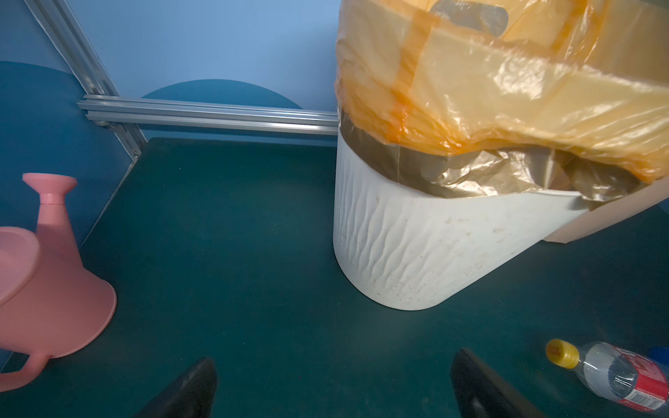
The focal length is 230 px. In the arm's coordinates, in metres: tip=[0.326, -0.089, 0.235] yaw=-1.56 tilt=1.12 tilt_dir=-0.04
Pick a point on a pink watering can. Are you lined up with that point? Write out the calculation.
Pink watering can: at (56, 302)
Spot straight below the gripper: (307, 404)
Gap right in the picture: about -0.259 m
Gap up in the picture: about 0.077 m
Picture right, in the arm's axes = (cos(yaw), sin(yaw)) = (cos(-1.56), sin(-1.56)) = (0.011, -1.000)
Picture up, in the arm's axes = (-sin(yaw), cos(yaw)) = (1.000, 0.011)
Move = gap right * picture right + gap up * picture up = -0.259 * (0.011, -1.000) + 0.077 * (1.000, 0.011) = (0.074, 0.260) m
Goal = tip + move = (0.326, -0.089) + (0.074, 0.260) = (0.400, 0.171) m
Distance to move = sqrt(0.074^2 + 0.260^2) = 0.270 m
Lined up (within 0.02 m)? 0.270 >= 0.02, so no
